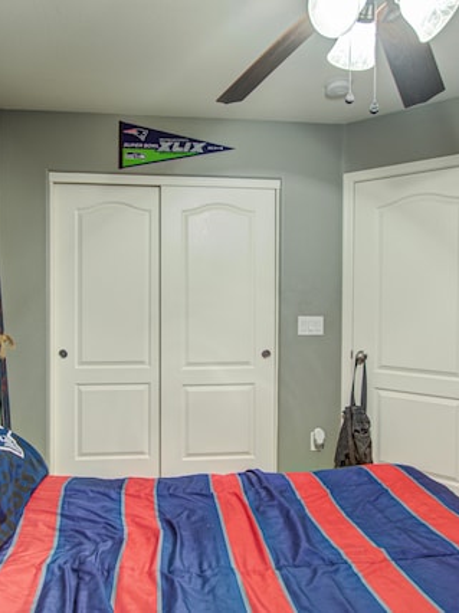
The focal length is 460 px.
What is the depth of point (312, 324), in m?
3.080
